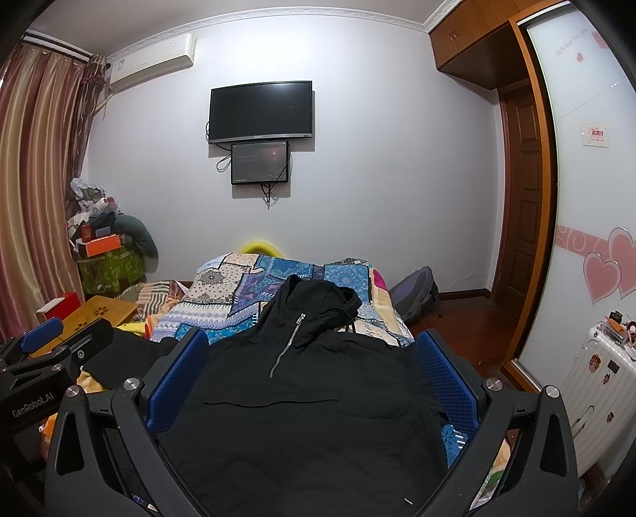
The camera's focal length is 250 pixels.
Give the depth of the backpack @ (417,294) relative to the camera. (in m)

1.551 m.

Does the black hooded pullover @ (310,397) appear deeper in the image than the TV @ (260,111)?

No.

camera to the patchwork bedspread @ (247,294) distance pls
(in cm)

77.9 cm.

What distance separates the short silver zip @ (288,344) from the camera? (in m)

0.505 m.

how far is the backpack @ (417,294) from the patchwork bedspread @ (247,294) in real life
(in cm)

122.5 cm.

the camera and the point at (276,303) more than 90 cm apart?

No.

